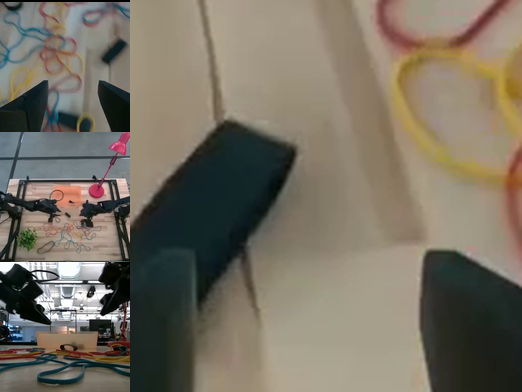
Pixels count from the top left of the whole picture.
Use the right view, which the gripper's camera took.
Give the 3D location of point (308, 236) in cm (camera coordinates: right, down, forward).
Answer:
(-0.5, 1.0, 20.9)

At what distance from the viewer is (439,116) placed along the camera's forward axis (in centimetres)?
23.1

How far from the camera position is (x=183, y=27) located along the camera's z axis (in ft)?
0.808

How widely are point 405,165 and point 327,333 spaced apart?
0.167 ft

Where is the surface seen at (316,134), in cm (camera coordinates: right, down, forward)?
(-0.3, -1.7, 22.7)

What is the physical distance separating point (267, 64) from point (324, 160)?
1.46 inches

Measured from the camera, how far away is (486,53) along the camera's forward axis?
0.798ft

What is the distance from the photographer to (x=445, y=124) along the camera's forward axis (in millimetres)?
230

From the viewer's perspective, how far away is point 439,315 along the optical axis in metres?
0.101

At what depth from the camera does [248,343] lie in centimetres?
19.4

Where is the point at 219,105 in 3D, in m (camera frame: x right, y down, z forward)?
(-0.029, -0.025, 0.231)

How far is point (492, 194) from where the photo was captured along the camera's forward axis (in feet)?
0.716

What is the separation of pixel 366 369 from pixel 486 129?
7.5 cm

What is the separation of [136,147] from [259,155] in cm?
3.8

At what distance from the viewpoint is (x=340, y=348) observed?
7.66 inches

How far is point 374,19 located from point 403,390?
11.2 centimetres

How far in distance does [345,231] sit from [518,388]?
0.428 ft

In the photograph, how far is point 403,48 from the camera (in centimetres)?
24.4
